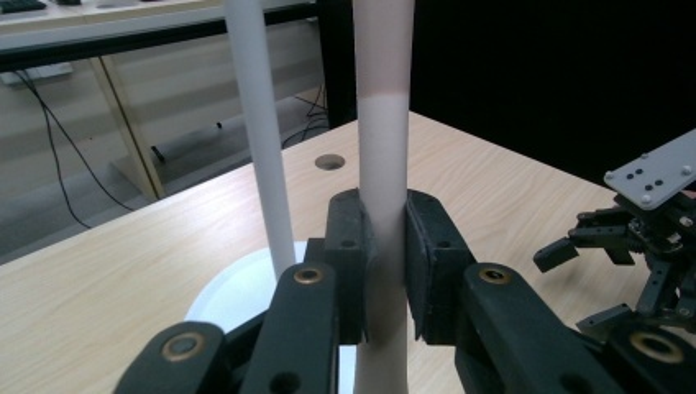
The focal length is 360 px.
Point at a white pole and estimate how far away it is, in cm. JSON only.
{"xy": [245, 23], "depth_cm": 17.3}
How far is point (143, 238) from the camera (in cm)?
43.1
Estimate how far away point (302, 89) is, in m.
1.901
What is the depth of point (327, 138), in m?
0.629
